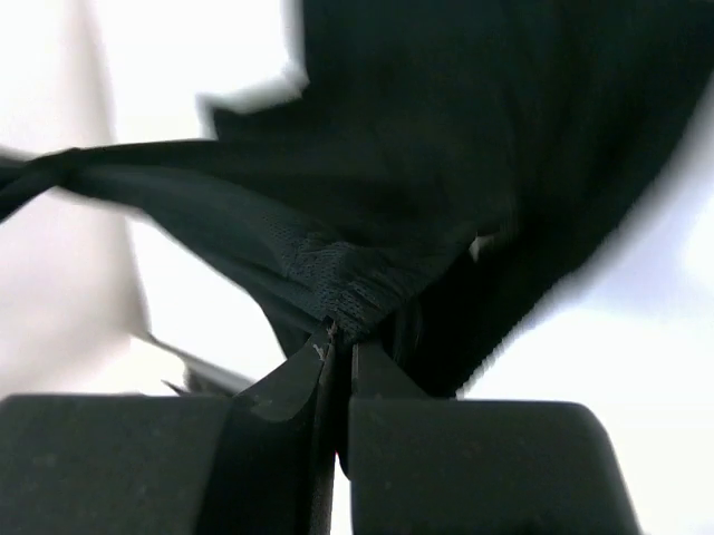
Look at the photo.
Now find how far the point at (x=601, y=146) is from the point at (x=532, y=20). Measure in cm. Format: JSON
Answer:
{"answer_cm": 8.1}
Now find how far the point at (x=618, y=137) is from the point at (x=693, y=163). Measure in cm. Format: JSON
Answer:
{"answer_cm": 4.0}
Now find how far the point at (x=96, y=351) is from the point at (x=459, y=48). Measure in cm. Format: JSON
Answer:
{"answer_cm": 74.5}
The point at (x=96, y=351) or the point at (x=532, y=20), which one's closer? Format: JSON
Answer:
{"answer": "point at (x=532, y=20)"}
